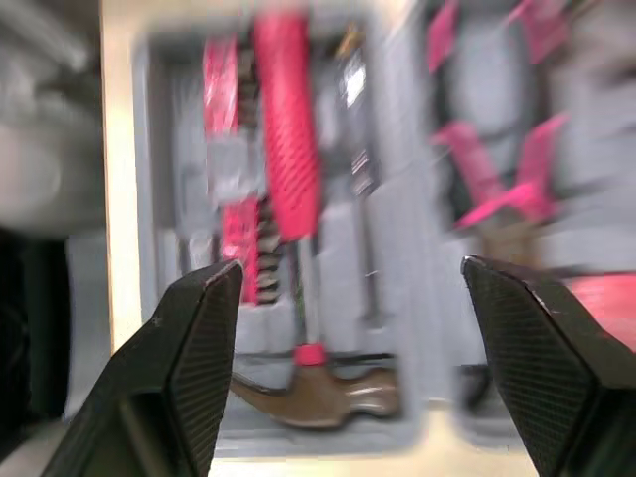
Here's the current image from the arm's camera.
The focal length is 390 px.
Operator: What is the depth value of the surface at column 45, row 152, in cm?
Robot: Roughly 28.8 cm
Operator: distance from the surface at column 538, row 379 to the surface at column 555, row 87, in cm?
Robot: Roughly 15.1 cm
Operator: In the actual world, the surface at column 45, row 152 is how far from the surface at column 308, row 141, in cm?
Robot: Roughly 23.0 cm
